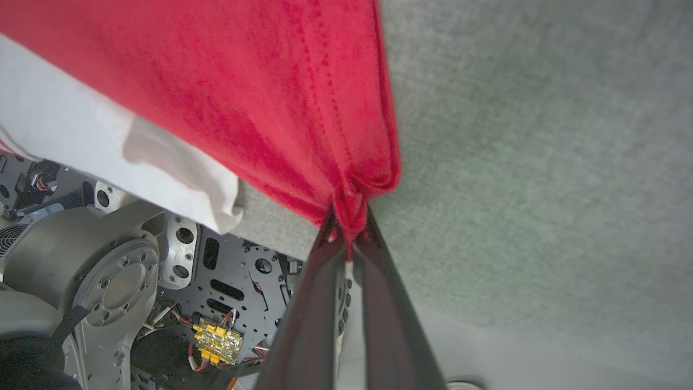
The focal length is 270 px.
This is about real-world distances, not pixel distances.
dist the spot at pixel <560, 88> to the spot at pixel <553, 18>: 0.7 inches
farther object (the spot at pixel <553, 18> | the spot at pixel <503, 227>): the spot at pixel <503, 227>
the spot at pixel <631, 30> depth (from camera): 2.5 inches
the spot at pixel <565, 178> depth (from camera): 3.3 inches
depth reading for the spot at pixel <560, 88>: 2.9 inches
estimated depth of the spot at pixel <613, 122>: 2.9 inches
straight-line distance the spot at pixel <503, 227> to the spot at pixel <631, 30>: 2.5 inches
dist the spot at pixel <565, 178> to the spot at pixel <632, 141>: 0.8 inches
